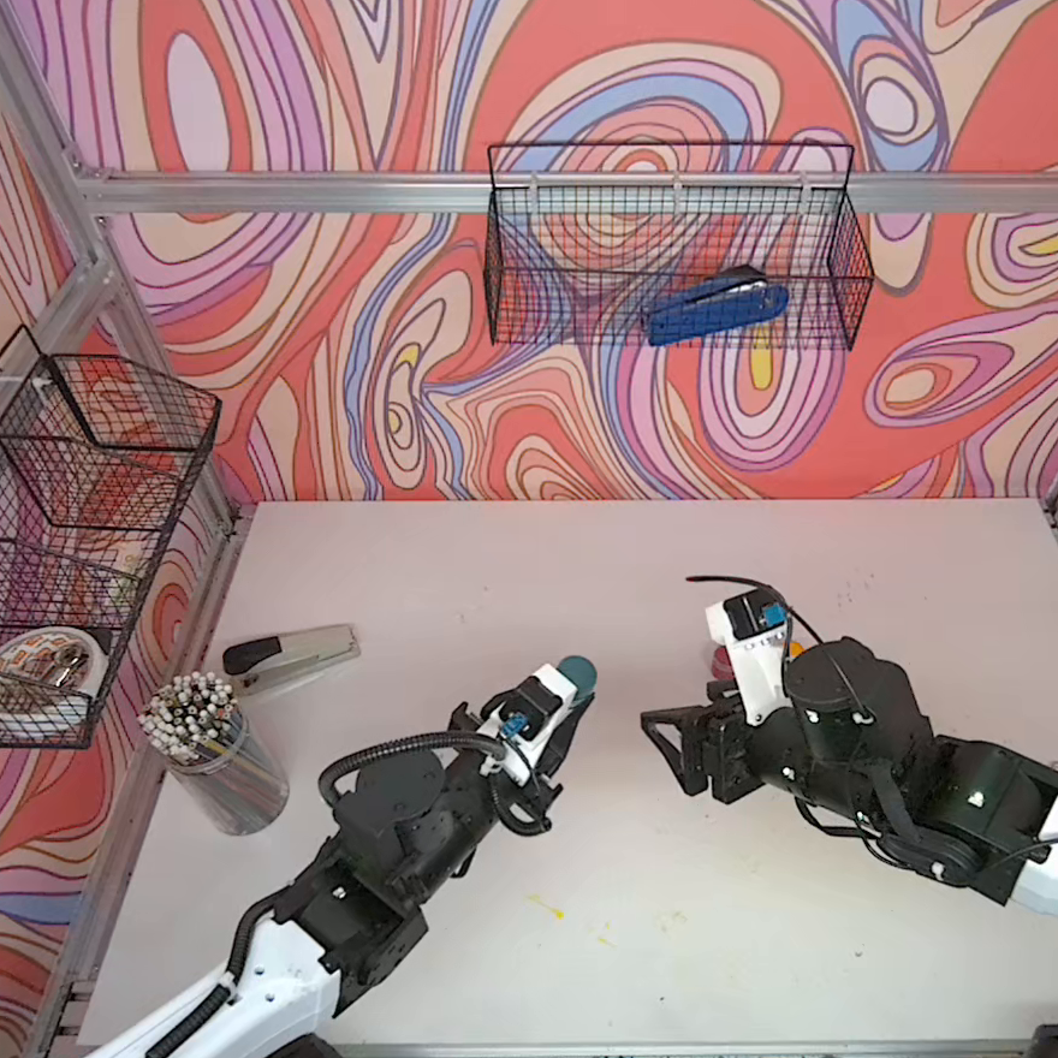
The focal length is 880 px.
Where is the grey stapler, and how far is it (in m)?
(309, 652), 1.049 m
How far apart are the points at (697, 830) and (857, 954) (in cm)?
19.4
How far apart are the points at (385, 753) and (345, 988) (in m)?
0.174
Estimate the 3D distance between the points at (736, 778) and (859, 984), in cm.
35.7
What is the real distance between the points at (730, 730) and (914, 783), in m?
0.130
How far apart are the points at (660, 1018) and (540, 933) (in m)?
0.143
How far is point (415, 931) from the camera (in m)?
0.587
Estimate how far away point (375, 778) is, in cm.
56.7
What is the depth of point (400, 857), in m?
0.570
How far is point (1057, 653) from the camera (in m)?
1.074
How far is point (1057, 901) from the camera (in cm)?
48.3
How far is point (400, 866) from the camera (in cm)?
57.7
